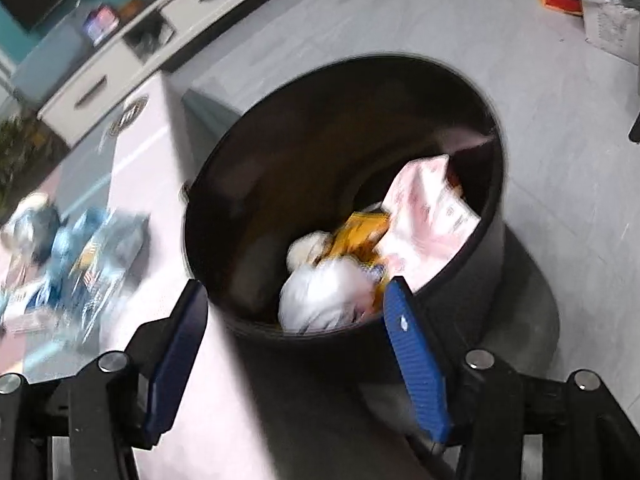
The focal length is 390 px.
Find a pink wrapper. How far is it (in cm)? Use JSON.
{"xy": [426, 201], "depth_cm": 29.6}
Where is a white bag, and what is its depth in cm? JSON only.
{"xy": [318, 292], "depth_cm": 27.1}
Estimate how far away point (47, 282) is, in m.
0.32
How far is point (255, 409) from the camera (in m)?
0.17
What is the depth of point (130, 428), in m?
0.06
